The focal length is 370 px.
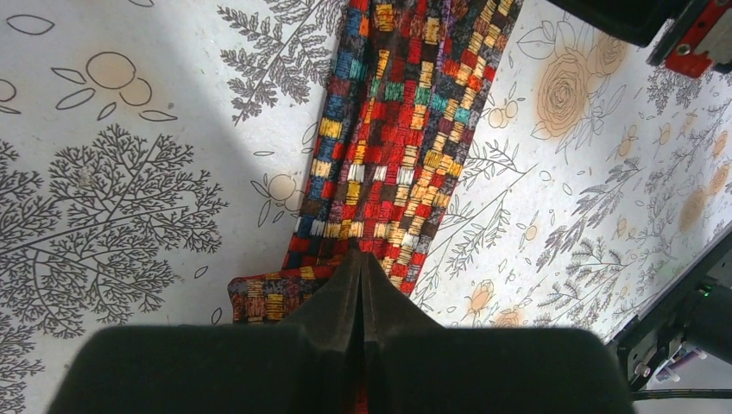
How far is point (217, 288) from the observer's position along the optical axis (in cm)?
13.4

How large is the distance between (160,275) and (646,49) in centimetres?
27.4

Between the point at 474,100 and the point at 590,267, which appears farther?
the point at 590,267

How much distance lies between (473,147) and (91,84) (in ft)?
0.47

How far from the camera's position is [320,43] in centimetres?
12.5

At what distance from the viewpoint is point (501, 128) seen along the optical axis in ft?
0.58

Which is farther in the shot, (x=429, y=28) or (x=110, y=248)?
(x=429, y=28)

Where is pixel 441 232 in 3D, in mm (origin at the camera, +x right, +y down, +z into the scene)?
(35, 10, 179)

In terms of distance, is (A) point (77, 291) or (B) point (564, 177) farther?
(B) point (564, 177)

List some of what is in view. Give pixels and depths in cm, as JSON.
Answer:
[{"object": "flowered tablecloth", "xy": [121, 128], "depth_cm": 10.6}, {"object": "red-orange patchwork fabric necktie", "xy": [406, 128], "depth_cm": 14.5}]

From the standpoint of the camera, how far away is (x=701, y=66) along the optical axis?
79 mm

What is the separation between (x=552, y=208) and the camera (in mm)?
216

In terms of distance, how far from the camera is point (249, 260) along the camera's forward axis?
0.449ft

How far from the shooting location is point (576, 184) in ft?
0.72

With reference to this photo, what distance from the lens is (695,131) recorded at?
0.27m

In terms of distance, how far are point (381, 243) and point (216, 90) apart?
0.09 m

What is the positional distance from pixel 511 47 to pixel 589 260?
167mm

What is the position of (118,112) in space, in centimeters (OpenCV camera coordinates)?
(-7.1, -2.8, 10.4)
